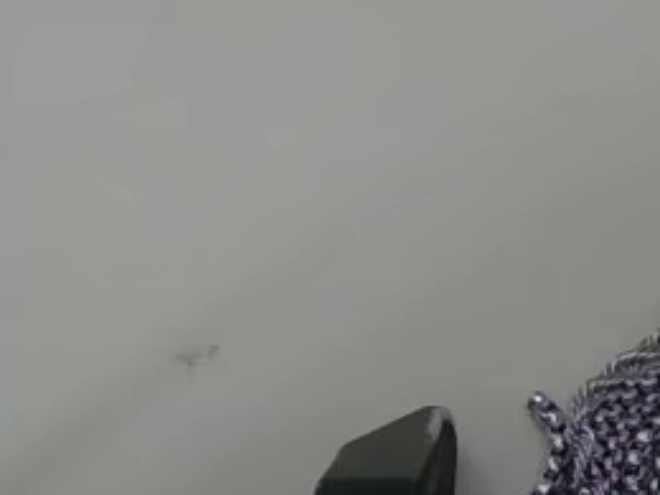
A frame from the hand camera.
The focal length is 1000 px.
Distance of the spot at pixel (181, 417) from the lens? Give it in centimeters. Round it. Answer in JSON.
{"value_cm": 11}
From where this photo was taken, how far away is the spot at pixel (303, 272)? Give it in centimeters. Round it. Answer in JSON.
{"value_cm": 11}
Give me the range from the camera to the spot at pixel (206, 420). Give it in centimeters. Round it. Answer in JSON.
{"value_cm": 10}
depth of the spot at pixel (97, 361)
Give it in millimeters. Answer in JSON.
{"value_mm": 110}
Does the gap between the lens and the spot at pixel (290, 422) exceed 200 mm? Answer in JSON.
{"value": false}
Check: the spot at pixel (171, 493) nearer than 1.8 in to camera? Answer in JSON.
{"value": false}
